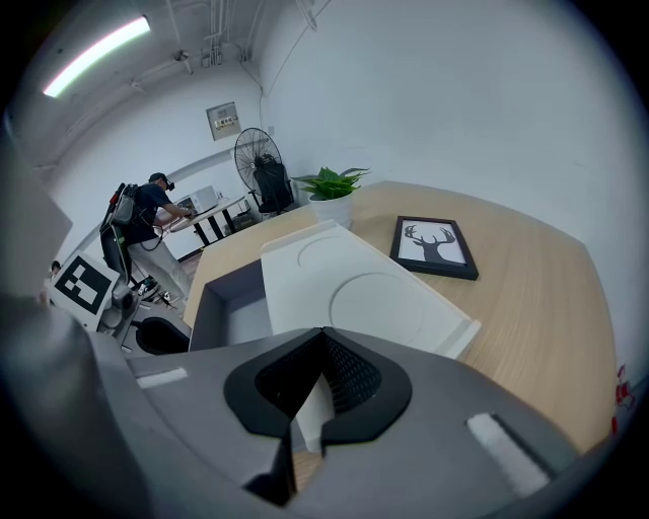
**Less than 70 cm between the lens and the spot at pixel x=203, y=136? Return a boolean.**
False

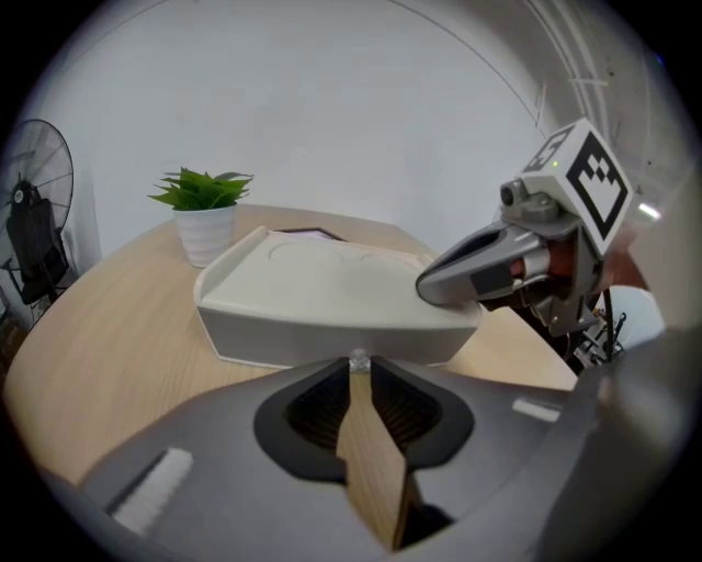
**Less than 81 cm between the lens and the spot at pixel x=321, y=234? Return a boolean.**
True

